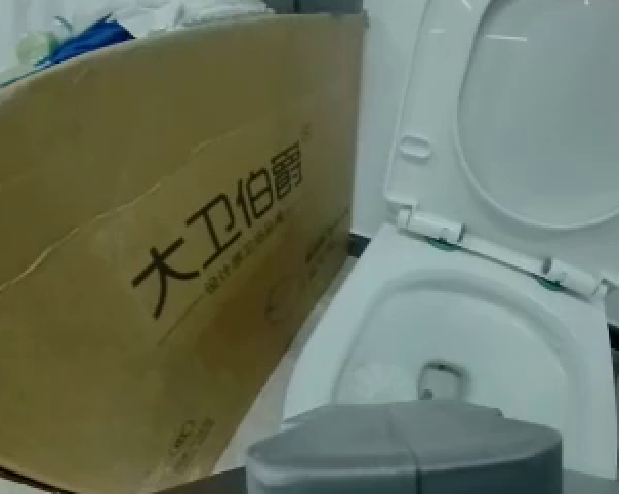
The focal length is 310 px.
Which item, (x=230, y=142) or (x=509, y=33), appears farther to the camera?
(x=230, y=142)

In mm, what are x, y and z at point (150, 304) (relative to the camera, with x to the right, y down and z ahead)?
(-182, 60, 349)

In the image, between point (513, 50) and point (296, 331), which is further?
point (296, 331)

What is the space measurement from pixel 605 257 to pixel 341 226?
1.969 ft

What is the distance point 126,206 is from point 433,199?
0.341m

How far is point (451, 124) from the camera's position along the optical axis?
0.315 m

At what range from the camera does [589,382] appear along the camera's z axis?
24.0cm

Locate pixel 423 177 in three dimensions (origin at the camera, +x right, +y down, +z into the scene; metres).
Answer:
(0.137, -0.090, 0.367)

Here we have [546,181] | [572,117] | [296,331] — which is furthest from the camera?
[296,331]

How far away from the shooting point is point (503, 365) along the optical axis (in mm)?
384

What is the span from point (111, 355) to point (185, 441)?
0.237m

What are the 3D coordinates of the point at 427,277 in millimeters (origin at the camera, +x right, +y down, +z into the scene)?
(159, 40, 399)

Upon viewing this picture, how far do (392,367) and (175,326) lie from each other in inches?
11.79

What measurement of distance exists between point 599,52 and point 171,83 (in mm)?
420

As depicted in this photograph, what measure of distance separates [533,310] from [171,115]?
0.488m

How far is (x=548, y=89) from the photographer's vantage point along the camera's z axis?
0.824 feet

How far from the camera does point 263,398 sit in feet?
2.088

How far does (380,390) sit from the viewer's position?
15.08 inches

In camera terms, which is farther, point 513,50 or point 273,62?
point 273,62

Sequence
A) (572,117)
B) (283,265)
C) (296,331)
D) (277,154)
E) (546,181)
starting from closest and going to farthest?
(572,117), (546,181), (277,154), (283,265), (296,331)

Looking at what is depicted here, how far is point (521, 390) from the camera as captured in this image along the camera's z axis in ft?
1.116

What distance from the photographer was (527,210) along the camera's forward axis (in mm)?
313

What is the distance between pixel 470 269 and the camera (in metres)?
0.382
